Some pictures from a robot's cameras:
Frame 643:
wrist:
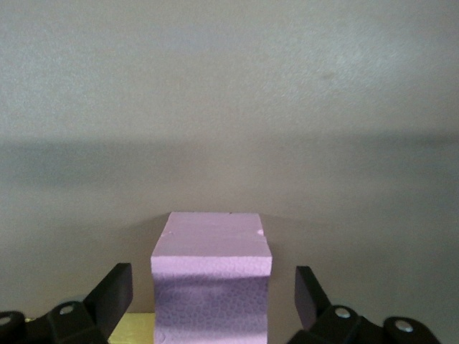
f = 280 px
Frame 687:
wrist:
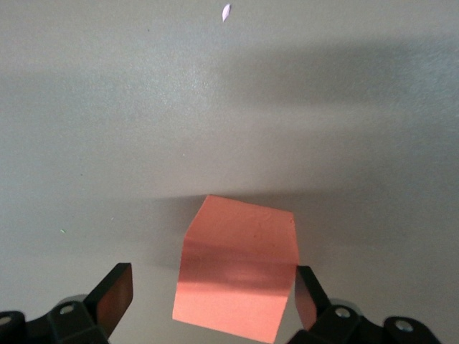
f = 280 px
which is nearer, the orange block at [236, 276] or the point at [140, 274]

orange block at [236, 276]

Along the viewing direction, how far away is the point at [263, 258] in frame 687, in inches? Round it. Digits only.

6

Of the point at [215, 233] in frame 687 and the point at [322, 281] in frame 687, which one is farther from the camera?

point at [322, 281] in frame 687

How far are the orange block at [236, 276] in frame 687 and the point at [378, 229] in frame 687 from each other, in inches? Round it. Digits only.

4

